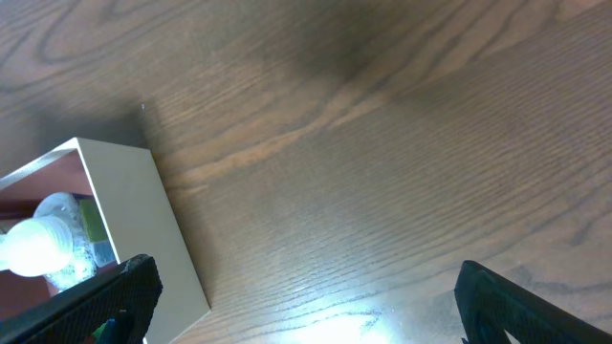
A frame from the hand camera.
Guess how far the point at (469, 141) is from the lens.

280 mm

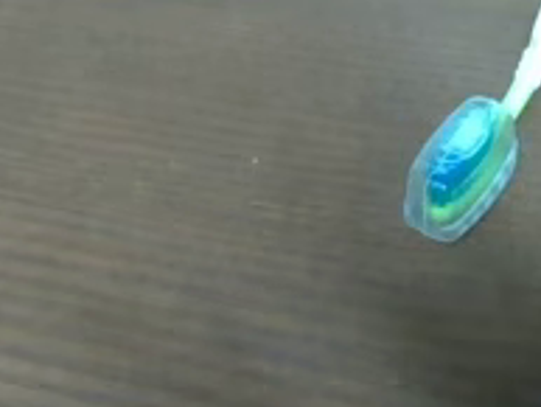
Guess how far the point at (491, 113) is from the lens.

233 mm

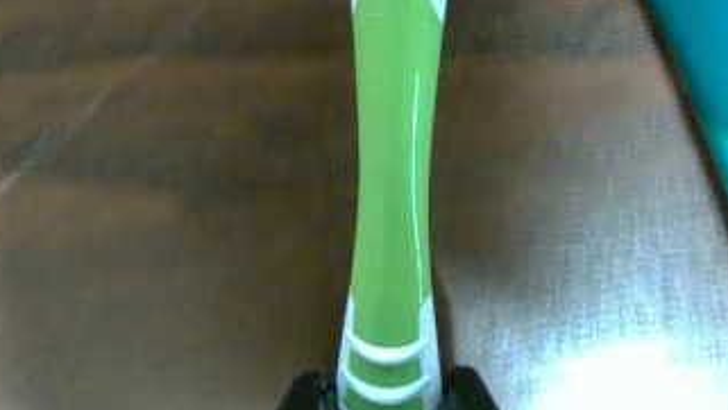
Guess how far the point at (611, 302) is from the lens.

98 mm

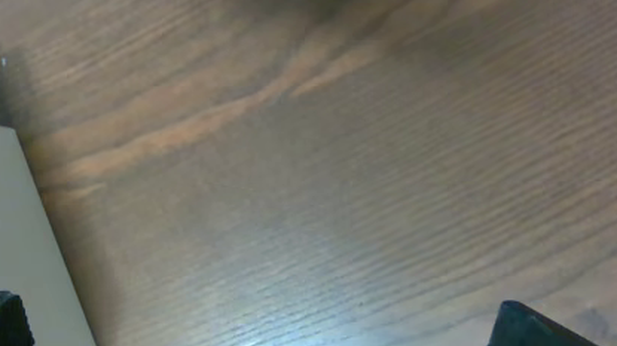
Guess how far the point at (463, 116) is from the lens.

298 mm

